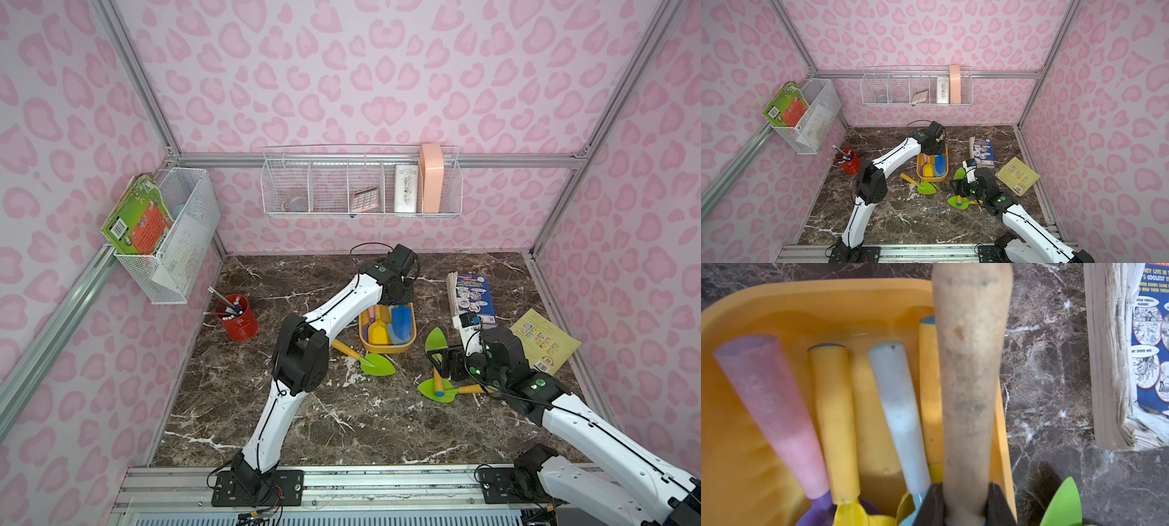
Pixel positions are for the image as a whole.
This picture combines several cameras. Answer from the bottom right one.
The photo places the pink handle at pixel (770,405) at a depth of 119 mm.
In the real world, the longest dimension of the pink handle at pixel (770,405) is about 98 mm.
